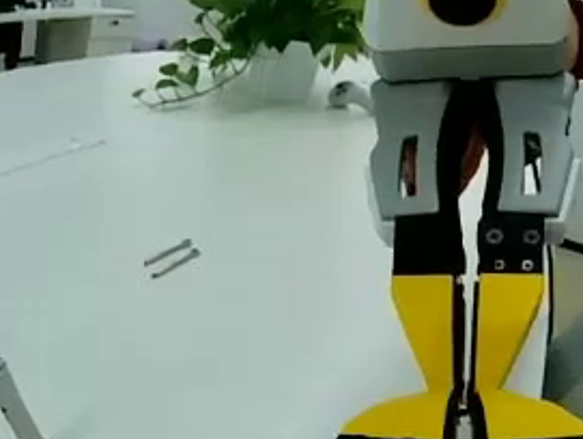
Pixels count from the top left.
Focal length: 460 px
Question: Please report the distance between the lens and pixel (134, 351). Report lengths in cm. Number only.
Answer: 27.0

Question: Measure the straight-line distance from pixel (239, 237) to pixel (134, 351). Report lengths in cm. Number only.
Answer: 16.7

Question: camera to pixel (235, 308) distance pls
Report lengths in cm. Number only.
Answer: 32.2

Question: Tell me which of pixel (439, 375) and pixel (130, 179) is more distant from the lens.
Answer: pixel (130, 179)

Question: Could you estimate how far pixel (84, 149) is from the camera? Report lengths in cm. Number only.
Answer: 55.2

